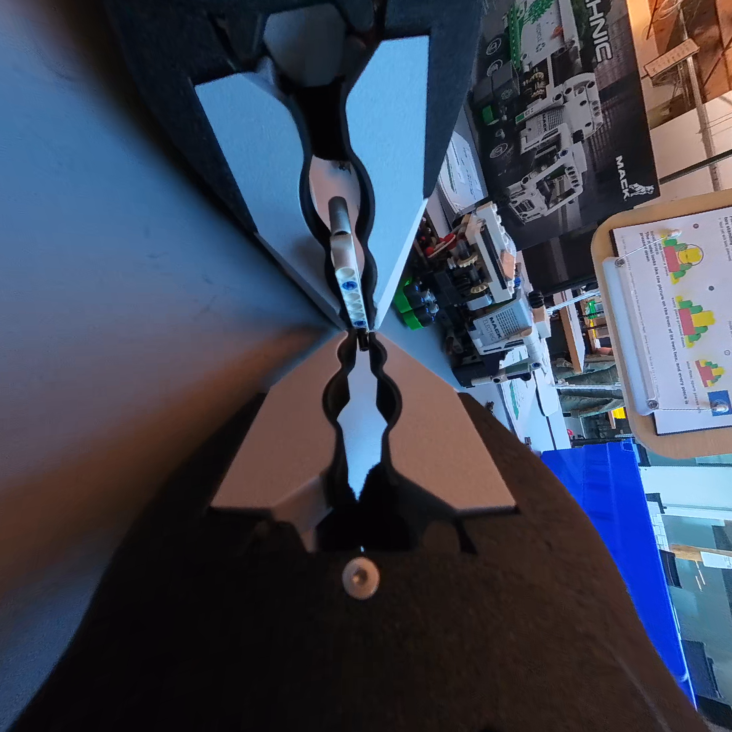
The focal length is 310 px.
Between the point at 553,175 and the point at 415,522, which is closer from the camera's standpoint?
the point at 415,522

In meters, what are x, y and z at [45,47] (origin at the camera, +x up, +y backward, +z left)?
(0.088, -0.085, 0.088)

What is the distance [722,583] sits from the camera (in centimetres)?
432.4

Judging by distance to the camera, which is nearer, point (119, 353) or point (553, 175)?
point (119, 353)

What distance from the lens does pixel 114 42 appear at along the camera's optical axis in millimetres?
99

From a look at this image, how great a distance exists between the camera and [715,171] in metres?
4.480

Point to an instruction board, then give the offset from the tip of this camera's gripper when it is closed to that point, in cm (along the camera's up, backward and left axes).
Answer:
(673, 317), offset (5.0, -25.6, -41.0)

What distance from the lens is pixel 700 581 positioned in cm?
444.2

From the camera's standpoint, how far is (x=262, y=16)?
0.077 m

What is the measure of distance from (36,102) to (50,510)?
0.343 ft

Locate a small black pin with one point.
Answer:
(362, 342)

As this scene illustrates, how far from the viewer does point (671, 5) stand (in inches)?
175.33

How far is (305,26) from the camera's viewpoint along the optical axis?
8.9cm

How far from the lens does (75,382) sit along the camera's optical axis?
0.253ft

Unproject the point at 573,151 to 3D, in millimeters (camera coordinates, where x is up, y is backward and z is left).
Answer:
(297, -425, -287)

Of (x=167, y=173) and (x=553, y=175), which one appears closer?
(x=167, y=173)

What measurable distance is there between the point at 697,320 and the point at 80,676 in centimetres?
60.8

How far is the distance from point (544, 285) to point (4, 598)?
1536 millimetres

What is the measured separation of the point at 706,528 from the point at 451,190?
7.263 m

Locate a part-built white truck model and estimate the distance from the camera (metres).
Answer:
(487, 301), 0.202 metres
